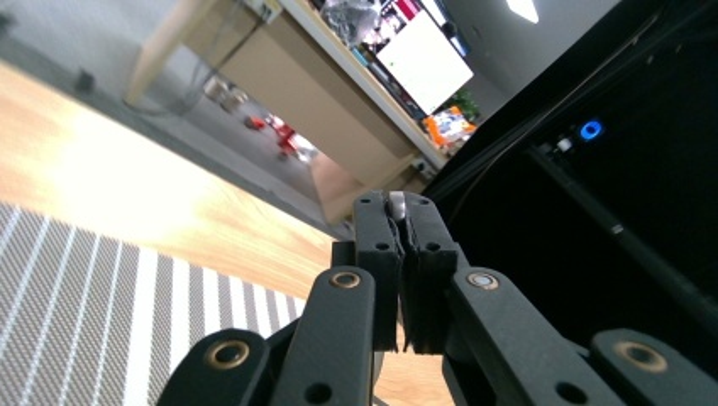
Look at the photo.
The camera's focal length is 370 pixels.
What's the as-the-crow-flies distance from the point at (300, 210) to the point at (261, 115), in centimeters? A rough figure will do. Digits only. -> 81
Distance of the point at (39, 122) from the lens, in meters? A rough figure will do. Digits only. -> 0.24
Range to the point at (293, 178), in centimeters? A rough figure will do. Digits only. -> 224
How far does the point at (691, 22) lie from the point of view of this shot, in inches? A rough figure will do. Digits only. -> 42
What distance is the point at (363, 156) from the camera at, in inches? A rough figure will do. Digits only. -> 76
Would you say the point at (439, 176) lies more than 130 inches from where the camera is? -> no
